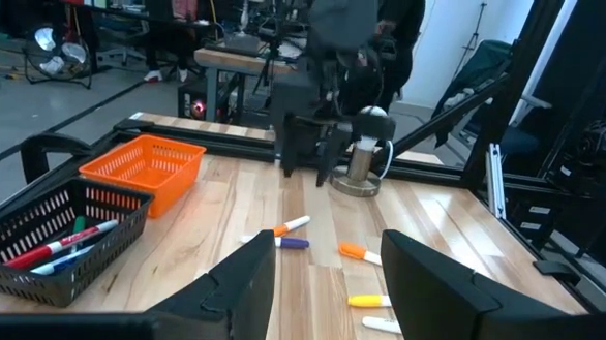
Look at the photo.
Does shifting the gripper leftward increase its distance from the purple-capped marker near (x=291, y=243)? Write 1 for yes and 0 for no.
0
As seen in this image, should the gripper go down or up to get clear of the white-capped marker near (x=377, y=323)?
up
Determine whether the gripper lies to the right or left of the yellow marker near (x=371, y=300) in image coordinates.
left
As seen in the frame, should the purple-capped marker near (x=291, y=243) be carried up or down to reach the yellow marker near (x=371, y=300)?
down
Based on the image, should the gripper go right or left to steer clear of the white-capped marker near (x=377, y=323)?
left
